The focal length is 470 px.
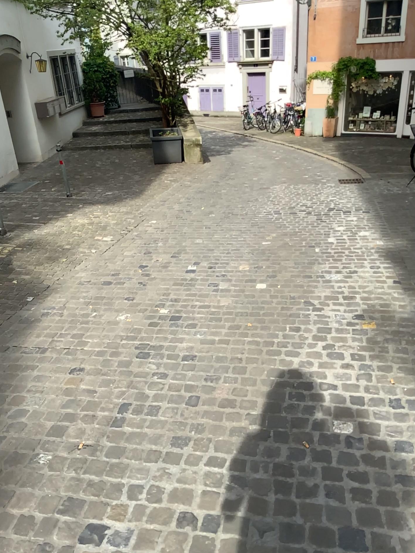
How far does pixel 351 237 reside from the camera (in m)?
4.88

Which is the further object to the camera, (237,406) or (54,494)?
(237,406)

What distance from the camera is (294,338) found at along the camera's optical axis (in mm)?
2992

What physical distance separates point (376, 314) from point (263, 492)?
1.74 metres

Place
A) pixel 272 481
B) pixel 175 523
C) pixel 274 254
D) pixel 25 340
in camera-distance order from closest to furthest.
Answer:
pixel 175 523
pixel 272 481
pixel 25 340
pixel 274 254

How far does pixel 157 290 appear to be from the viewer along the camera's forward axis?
3857 mm

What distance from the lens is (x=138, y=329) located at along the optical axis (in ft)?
10.6

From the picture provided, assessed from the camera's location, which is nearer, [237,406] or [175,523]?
[175,523]

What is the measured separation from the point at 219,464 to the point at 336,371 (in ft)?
3.05

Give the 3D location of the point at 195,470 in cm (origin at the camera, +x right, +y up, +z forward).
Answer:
(-5, -83, 201)

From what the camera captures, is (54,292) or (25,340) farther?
(54,292)

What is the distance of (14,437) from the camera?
2274 millimetres

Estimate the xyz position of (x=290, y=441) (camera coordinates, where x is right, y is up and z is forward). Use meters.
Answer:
(0.37, -0.75, 2.13)

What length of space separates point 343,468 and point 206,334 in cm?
135

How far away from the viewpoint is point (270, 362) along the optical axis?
2746mm

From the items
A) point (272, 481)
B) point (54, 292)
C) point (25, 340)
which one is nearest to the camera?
point (272, 481)

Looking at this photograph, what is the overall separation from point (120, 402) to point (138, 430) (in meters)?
0.26

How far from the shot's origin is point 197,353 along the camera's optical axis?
2.89 meters

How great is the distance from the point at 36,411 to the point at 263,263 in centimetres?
247

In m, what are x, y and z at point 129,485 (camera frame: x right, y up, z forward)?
(-0.33, -0.87, 1.95)

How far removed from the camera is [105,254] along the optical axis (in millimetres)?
4720

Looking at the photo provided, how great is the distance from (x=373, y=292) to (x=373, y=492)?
6.43 feet

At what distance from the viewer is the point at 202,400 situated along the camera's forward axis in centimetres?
246
